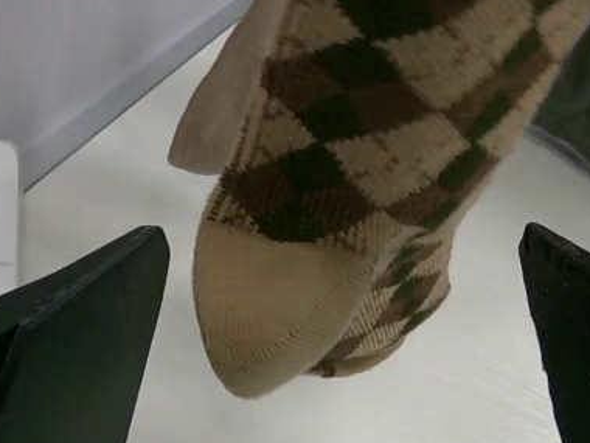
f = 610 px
Q1. How far across, left or right, is the argyle sock near x=371, y=98 from the jaws?
A1. Right by 0.6 cm.

